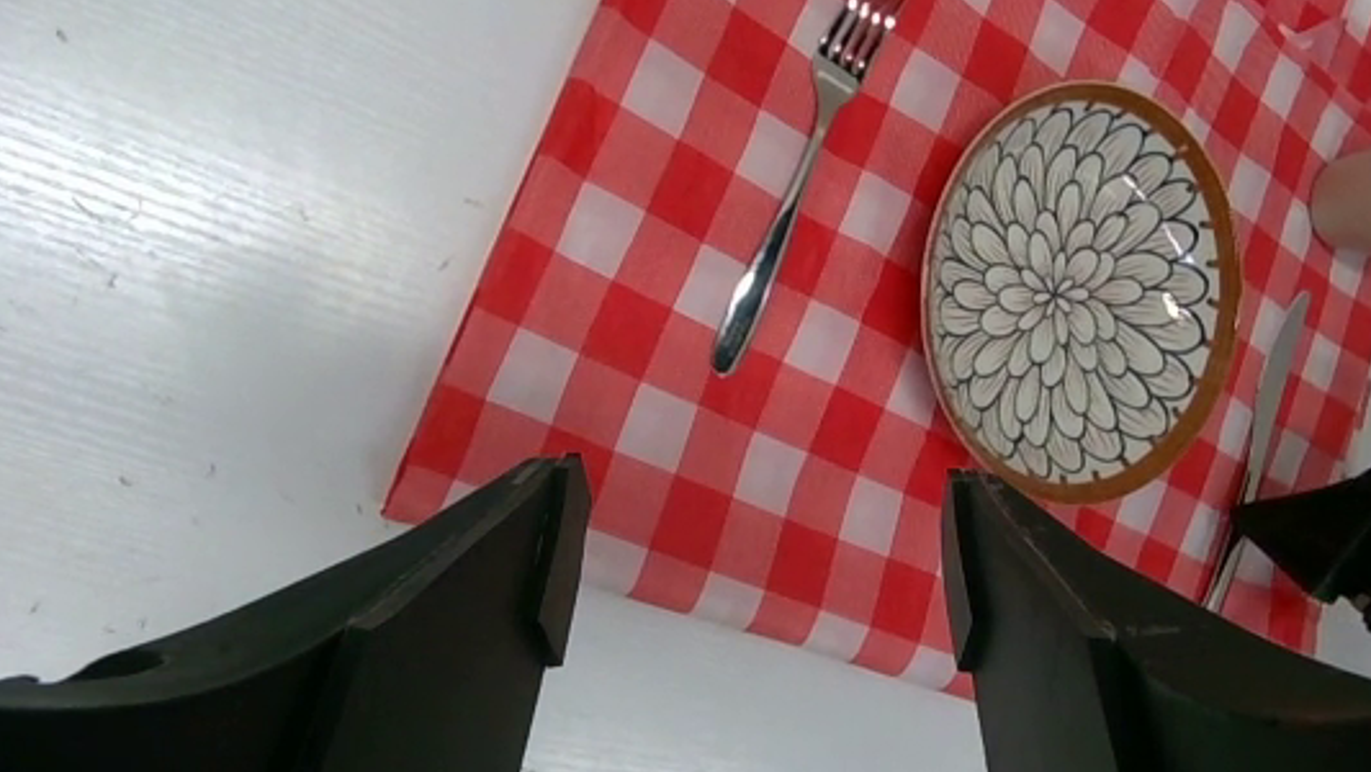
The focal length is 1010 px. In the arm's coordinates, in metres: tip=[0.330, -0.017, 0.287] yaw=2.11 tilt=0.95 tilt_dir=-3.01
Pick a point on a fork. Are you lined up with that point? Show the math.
Fork: at (852, 42)
Where the gripper would land if lowered straight down: (450, 391)
Offset right in the image: about 0.174 m
Offset up in the image: about 0.154 m
Image right, in the arm's axes = (cos(yaw), sin(yaw)) = (cos(2.11), sin(2.11)) = (-0.513, 0.858)
Image up, in the arm's axes = (-sin(yaw), cos(yaw)) = (-0.858, -0.513)
Move = offset right * image right + offset up * image up = 0.174 * (-0.513, 0.858) + 0.154 * (-0.858, -0.513) = (-0.221, 0.070) m
Goal = tip + move = (0.330, -0.017) + (-0.221, 0.070) = (0.109, 0.053) m
Distance to move = sqrt((-0.221)^2 + 0.070^2) = 0.232 m
Lined up (within 0.02 m)? 0.232 >= 0.02, so no
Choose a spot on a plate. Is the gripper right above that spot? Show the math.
Plate: at (1081, 263)
Where the gripper would land if lowered straight down: (450, 391)
Offset right in the image: about 0.312 m
Offset up in the image: about 0.059 m
Image right, in the arm's axes = (cos(yaw), sin(yaw)) = (cos(2.11), sin(2.11)) = (-0.513, 0.858)
Image up, in the arm's axes = (-sin(yaw), cos(yaw)) = (-0.858, -0.513)
Move = offset right * image right + offset up * image up = 0.312 * (-0.513, 0.858) + 0.059 * (-0.858, -0.513) = (-0.211, 0.237) m
Goal = tip + move = (0.330, -0.017) + (-0.211, 0.237) = (0.119, 0.220) m
Distance to move = sqrt((-0.211)^2 + 0.237^2) = 0.317 m
Lined up (within 0.02 m)? 0.317 >= 0.02, so no
